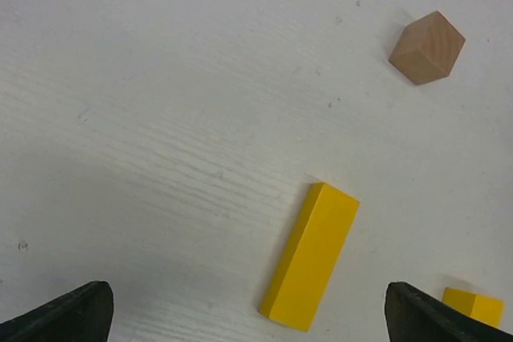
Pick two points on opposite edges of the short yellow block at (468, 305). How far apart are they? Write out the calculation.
True span: about 3.5 cm
Edges: (442, 298), (501, 314)
Span in pixels = sqrt((501 - 442)^2 + (314 - 298)^2) = 61 px
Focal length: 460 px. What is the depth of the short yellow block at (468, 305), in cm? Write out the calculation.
Distance = focal length * true span / span in pixels = 460 * 3.5 / 61 = 26.4 cm
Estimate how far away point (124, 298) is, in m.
0.210
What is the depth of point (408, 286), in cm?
13.7
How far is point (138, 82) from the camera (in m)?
0.204
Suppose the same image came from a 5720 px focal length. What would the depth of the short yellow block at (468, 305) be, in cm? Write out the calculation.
Distance = focal length * true span / span in pixels = 5720 * 3.5 / 61 = 328.2 cm
